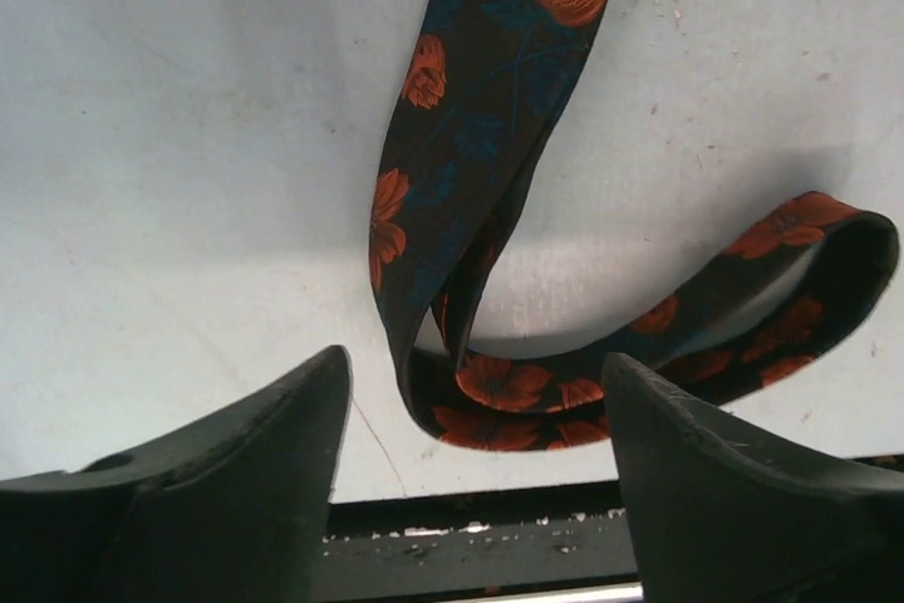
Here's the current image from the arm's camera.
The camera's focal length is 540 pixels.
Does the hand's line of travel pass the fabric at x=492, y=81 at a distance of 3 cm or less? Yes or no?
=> No
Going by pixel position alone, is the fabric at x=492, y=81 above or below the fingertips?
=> Above
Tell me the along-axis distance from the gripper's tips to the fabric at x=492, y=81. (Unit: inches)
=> 2.9 in
